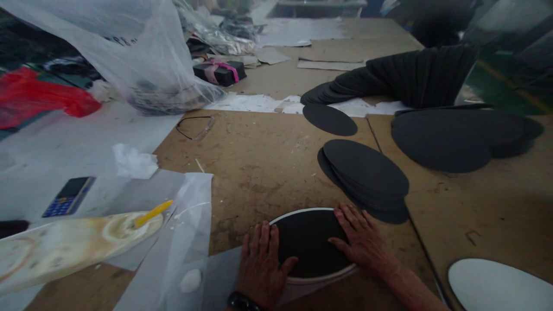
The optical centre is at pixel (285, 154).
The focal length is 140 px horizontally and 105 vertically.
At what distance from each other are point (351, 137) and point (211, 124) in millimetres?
495

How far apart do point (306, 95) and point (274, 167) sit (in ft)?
1.434

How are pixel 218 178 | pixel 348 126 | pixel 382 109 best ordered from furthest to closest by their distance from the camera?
pixel 382 109, pixel 348 126, pixel 218 178

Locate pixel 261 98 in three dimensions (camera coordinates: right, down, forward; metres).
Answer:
(-0.104, -0.324, 0.591)

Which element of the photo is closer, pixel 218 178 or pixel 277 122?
pixel 218 178

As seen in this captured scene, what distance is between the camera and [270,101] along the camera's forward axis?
0.581 metres

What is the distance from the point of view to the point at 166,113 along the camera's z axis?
1.705 feet

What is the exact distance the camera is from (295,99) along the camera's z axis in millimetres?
581

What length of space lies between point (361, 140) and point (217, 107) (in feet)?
1.890

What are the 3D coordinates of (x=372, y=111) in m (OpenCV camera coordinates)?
(0.346, -0.221, 0.532)

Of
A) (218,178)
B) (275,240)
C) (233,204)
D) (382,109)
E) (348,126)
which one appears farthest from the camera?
(382,109)

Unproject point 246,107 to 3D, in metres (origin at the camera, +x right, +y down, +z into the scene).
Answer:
(-0.157, -0.252, 0.559)

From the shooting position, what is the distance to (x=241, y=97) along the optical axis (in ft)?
1.955

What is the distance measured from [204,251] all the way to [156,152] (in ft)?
1.317

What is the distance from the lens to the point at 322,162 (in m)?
0.401

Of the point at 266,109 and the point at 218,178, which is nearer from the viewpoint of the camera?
the point at 218,178

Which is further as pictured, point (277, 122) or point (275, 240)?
point (277, 122)

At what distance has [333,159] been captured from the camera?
38.0 centimetres

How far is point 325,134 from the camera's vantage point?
46.7 cm

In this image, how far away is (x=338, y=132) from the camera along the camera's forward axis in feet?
1.543

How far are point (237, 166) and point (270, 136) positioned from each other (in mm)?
171

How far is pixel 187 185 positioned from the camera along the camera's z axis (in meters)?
0.369

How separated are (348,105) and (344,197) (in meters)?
0.478
